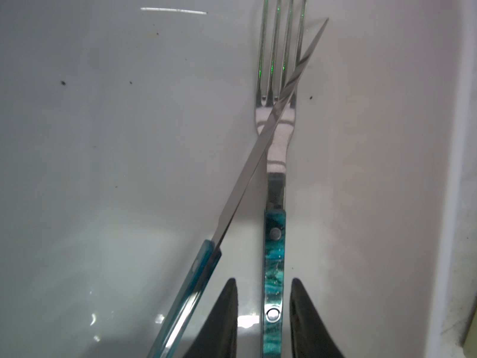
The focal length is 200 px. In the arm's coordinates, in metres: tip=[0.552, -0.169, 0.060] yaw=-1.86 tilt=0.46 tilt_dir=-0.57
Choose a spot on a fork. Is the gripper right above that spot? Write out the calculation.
Fork: at (274, 252)
Spot straight below the gripper: (257, 262)
Gap right in the picture ≈ 0.007 m
Gap up in the picture ≈ 0.011 m
Picture right, in the arm's axes = (cos(yaw), sin(yaw)) = (cos(-1.86), sin(-1.86)) = (-0.285, -0.958)
Picture up, in the arm's axes = (-sin(yaw), cos(yaw)) = (0.958, -0.285)
Move = gap right × picture right + gap up × picture up = 0.007 × (-0.285, -0.958) + 0.011 × (0.958, -0.285) = (0.009, -0.010) m
Goal = tip + move = (0.552, -0.169) + (0.009, -0.010) = (0.561, -0.179) m
Distance to move = √(0.009² + (-0.010)²) = 0.013 m
Lined up (within 0.02 m)? 0.013 < 0.02, so yes
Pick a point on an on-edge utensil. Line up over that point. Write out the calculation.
On-edge utensil: at (168, 338)
Spot straight below the gripper: (257, 262)
Gap right in the picture ≈ -0.050 m
Gap up in the picture ≈ -0.032 m
Picture right, in the arm's axes = (cos(yaw), sin(yaw)) = (cos(-1.86), sin(-1.86)) = (-0.285, -0.958)
Picture up, in the arm's axes = (-sin(yaw), cos(yaw)) = (0.958, -0.285)
Move = gap right × picture right + gap up × picture up = -0.050 × (-0.285, -0.958) + (-0.032) × (0.958, -0.285) = (-0.016, 0.057) m
Goal = tip + move = (0.552, -0.169) + (-0.016, 0.057) = (0.536, -0.112) m
Distance to move = √((-0.016)² + 0.057²) = 0.059 m
Lined up before the move (within 0.02 m)? 0.059 ≥ 0.02, so no
